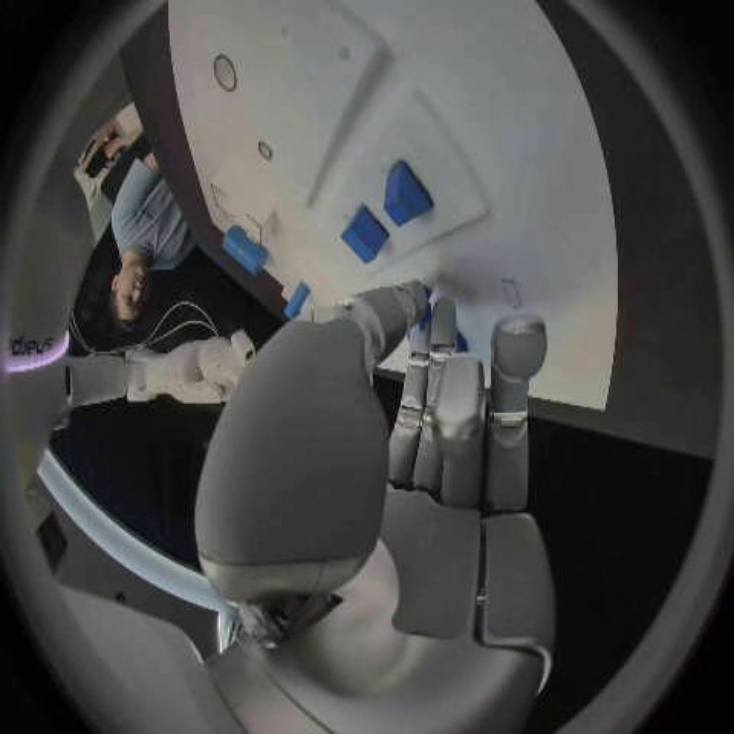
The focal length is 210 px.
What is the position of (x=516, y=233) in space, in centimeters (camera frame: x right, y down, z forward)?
(6.9, -5.1, 7.5)

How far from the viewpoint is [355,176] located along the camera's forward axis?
9.1 cm

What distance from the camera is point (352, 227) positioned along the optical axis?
103 mm

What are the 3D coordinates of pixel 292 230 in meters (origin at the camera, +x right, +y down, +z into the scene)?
(-0.073, -0.106, 0.174)

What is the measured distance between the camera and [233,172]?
12.2 cm

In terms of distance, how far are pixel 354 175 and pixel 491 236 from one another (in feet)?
0.246

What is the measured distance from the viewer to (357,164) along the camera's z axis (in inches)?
3.36

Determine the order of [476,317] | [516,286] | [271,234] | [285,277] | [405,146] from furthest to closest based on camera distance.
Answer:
[285,277]
[271,234]
[476,317]
[516,286]
[405,146]

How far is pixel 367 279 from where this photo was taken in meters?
0.178

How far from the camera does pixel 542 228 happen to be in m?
0.064

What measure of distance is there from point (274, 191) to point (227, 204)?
3.61 inches

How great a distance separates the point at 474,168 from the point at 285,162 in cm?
11.1

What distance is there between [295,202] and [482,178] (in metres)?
0.129

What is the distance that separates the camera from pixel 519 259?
0.274ft

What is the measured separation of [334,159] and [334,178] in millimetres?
12

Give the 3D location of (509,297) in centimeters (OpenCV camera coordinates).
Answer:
(8.4, -3.4, 10.5)

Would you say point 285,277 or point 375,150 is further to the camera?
point 285,277

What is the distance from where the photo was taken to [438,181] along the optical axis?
0.236 feet

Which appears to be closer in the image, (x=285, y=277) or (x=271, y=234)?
(x=271, y=234)

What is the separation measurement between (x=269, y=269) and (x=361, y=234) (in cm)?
24.6

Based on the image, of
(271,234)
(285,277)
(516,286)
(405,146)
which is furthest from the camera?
(285,277)

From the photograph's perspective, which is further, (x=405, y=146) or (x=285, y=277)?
(x=285, y=277)

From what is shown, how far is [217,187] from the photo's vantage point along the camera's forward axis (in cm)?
14.7
